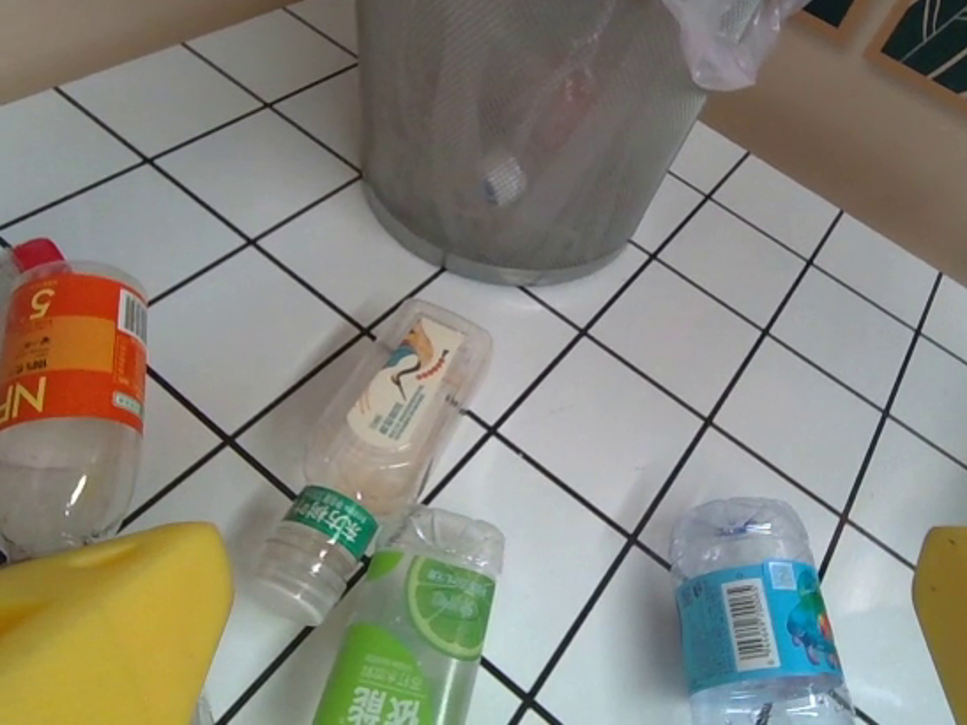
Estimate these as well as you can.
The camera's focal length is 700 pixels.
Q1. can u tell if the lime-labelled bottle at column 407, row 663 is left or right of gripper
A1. Left for the lime-labelled bottle at column 407, row 663.

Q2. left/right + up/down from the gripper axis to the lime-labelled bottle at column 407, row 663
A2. Move the gripper 6.3 cm left and 17.6 cm down.

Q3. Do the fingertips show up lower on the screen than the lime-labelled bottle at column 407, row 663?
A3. No.

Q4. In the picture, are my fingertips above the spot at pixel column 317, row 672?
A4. Yes.

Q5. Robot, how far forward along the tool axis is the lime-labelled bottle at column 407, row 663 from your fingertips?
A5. The lime-labelled bottle at column 407, row 663: 11.3 cm.

